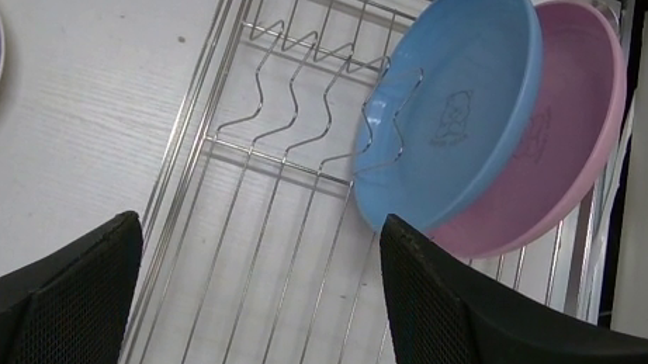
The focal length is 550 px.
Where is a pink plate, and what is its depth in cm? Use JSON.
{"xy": [567, 121], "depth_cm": 36.7}
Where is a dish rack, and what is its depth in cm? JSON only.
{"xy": [256, 286], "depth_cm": 46.1}
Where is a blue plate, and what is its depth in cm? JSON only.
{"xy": [451, 115], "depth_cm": 40.2}
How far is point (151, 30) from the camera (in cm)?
48.7
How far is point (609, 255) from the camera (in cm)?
56.9
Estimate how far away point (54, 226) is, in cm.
44.5
